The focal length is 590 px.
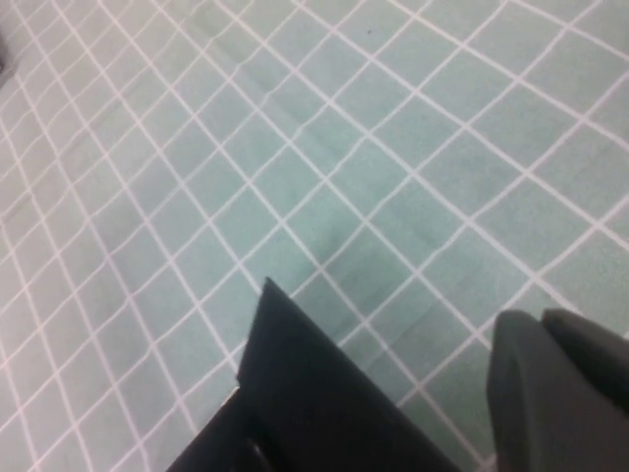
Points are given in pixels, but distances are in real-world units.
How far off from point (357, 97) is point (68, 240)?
0.943ft

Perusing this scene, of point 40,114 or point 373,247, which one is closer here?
point 373,247

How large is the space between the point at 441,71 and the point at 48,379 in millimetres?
379

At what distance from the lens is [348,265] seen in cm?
38.9

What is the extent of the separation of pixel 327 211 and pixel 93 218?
0.774ft

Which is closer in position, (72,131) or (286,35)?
(286,35)

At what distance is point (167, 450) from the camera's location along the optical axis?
394 mm

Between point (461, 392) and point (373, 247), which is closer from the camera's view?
point (461, 392)

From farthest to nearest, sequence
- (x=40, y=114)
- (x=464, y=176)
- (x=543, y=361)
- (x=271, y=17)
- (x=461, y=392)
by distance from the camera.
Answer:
(x=40, y=114) > (x=271, y=17) > (x=464, y=176) > (x=461, y=392) > (x=543, y=361)

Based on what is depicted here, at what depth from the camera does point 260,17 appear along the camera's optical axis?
0.538 m

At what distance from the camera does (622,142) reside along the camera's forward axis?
1.108 feet

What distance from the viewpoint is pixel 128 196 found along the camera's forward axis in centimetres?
52.3

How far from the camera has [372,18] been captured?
1.544 ft

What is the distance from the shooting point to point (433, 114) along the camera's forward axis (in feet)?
1.333

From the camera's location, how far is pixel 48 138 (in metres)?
0.621

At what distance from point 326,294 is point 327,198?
73mm

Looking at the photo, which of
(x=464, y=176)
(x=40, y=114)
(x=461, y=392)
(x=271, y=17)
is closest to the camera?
(x=461, y=392)

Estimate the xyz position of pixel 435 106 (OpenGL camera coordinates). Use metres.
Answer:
(0.084, 0.097, -0.408)

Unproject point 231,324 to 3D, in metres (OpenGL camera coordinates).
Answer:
(-0.057, -0.052, -0.414)

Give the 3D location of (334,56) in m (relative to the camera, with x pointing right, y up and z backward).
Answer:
(0.017, 0.152, -0.474)

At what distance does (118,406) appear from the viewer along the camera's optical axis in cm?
43.1

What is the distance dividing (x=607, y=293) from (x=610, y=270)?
0.013 meters

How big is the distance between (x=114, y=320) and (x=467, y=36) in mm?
336
